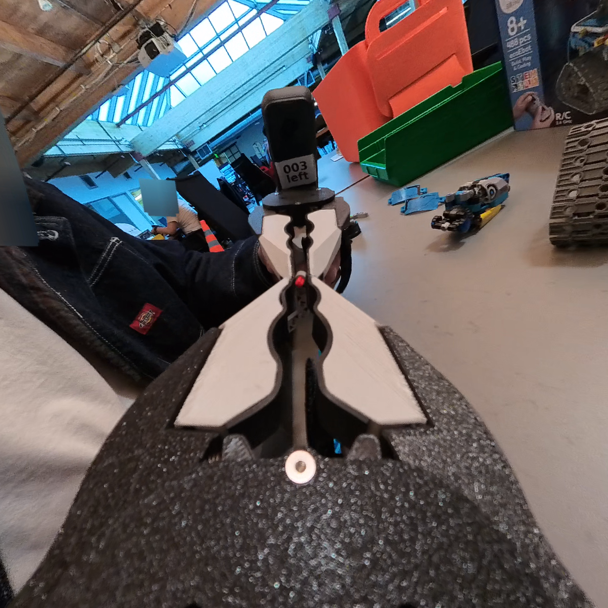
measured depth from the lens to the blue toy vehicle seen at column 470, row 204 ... 28.9 centimeters
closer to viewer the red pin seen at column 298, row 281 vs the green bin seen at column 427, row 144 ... The red pin
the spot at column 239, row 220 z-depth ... 138.8 centimeters
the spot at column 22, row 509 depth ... 18.6 centimeters
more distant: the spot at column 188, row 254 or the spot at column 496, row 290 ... The spot at column 188, row 254
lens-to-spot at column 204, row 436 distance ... 6.1 centimeters
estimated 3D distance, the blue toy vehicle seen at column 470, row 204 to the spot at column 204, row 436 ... 34.3 centimeters
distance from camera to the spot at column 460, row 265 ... 27.1 centimeters
